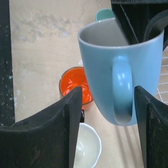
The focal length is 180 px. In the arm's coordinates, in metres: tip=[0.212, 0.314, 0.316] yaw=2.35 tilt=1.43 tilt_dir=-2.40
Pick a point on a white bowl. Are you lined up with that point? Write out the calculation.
White bowl: at (86, 146)
Going straight down, the gripper lands at: (107, 89)
Error right in the picture ≈ 0.014 m (measured in the arm's xy plane; from this camera angle, the point appears left of the landing spot)
Error up in the picture ≈ -0.011 m
Picture right, in the arm's axes = (cos(yaw), sin(yaw)) = (cos(2.35), sin(2.35)) = (-0.703, 0.711)
Picture up, in the arm's axes = (-sin(yaw), cos(yaw)) = (-0.711, -0.703)
Move = error right × picture right + error up × picture up = 0.014 × (-0.703, 0.711) + (-0.011) × (-0.711, -0.703) = (-0.002, 0.018) m
New position = tip + move = (0.212, 0.314) + (-0.002, 0.018) = (0.210, 0.332) m
Length of the move = √((-0.002)² + 0.018²) = 0.018 m
Lined up (within 0.02 m)? 0.018 < 0.02, so yes
